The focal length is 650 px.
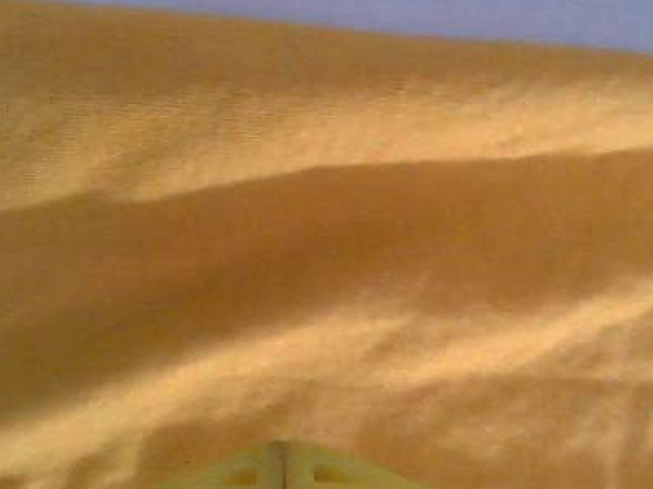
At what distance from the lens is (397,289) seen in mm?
123

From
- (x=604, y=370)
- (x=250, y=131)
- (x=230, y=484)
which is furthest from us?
(x=604, y=370)

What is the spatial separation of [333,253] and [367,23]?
42mm

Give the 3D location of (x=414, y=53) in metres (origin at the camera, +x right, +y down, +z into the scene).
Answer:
(0.015, -0.033, 0.112)

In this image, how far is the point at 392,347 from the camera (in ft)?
0.419

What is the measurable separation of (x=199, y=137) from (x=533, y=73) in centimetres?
5.9

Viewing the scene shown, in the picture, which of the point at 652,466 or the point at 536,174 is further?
the point at 652,466

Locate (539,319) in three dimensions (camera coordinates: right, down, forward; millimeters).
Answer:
(42, 15, 132)

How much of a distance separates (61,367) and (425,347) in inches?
2.70

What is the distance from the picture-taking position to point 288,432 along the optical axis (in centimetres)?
13.0

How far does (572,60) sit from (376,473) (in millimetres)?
79

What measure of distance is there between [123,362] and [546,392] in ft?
0.285

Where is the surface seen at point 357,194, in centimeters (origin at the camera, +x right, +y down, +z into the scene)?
(0.6, -0.9, 11.9)

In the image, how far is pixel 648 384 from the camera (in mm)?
145

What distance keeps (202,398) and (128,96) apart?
0.190 ft

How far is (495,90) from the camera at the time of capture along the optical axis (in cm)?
11.5

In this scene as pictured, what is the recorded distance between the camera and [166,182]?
0.111 m

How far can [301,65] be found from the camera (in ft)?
0.358

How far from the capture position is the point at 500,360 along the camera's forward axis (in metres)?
0.136

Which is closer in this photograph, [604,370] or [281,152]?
[281,152]

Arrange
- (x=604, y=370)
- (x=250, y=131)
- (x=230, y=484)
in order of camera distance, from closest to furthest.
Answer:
1. (x=230, y=484)
2. (x=250, y=131)
3. (x=604, y=370)

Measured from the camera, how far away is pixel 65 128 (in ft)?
0.345
